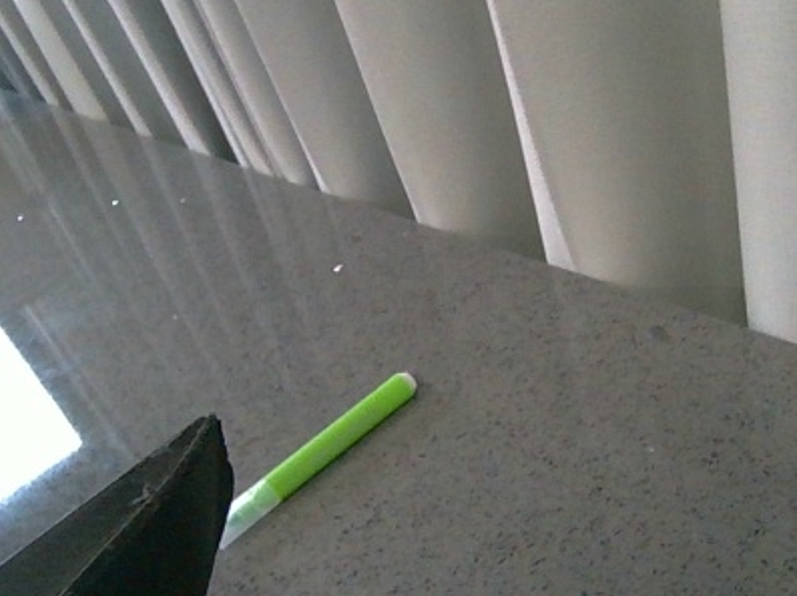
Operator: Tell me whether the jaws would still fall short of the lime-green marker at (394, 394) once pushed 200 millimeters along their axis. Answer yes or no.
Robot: yes
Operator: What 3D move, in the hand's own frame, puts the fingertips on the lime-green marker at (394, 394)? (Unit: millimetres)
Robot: left: 57 millimeters / down: 211 millimeters / forward: 268 millimeters
